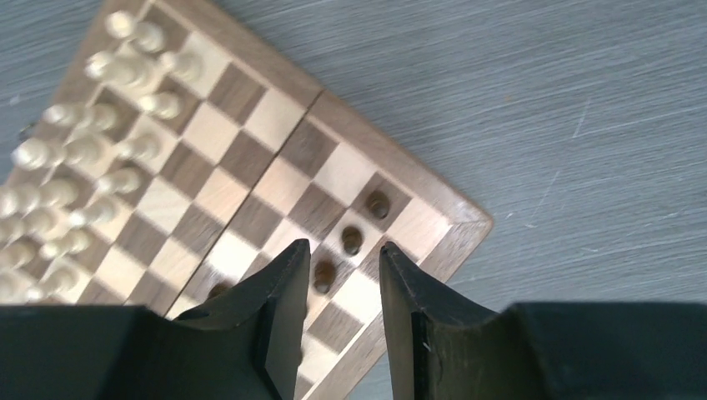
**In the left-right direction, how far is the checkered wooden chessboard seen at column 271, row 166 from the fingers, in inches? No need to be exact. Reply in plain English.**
With respect to the gripper tips, the lateral displacement of the checkered wooden chessboard seen at column 271, row 166 is 2 in to the left.

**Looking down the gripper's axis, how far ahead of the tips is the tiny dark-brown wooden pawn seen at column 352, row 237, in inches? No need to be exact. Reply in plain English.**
Along the gripper's pointing direction, the tiny dark-brown wooden pawn seen at column 352, row 237 lies ahead of the fingertips by 2 in.

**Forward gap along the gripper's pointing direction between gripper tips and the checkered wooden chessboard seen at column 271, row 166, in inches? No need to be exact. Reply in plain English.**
The gripper's remaining advance to be level with the checkered wooden chessboard seen at column 271, row 166 is 4 in.

